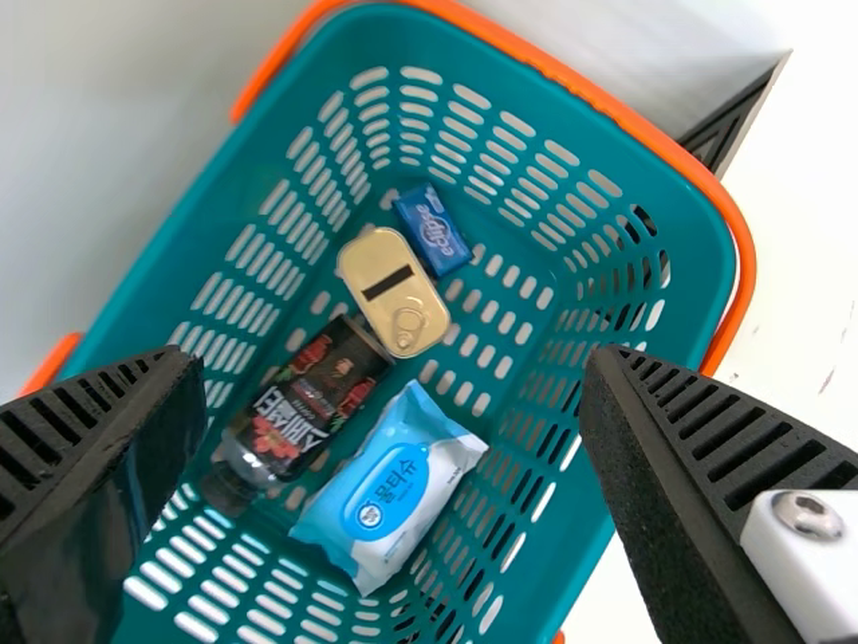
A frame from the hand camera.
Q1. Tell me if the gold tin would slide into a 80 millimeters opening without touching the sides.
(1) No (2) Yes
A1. (2)

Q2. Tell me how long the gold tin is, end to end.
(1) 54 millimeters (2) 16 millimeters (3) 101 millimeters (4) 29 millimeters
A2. (3)

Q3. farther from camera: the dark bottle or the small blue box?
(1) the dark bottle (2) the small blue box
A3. (2)

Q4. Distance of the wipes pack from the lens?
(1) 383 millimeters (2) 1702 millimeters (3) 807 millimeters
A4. (1)

